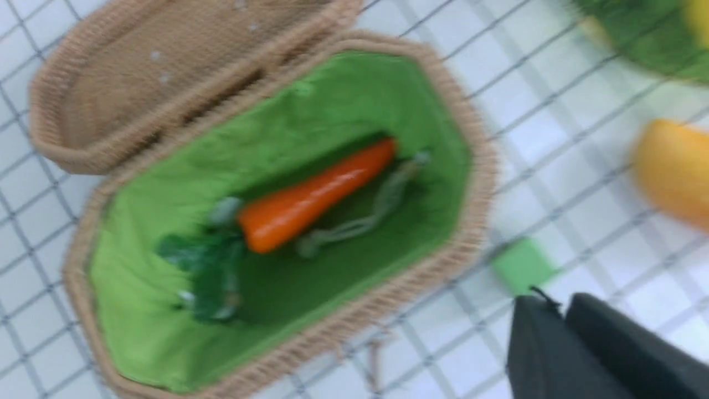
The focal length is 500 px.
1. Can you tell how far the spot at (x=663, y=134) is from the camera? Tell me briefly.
Close to 35.2cm.
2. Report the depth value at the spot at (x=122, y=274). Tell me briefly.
34.3cm.
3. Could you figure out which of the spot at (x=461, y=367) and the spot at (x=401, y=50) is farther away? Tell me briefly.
The spot at (x=461, y=367).
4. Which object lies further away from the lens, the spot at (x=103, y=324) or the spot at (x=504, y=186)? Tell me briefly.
I'd go with the spot at (x=504, y=186).
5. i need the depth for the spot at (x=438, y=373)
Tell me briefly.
Roughly 39.7cm.
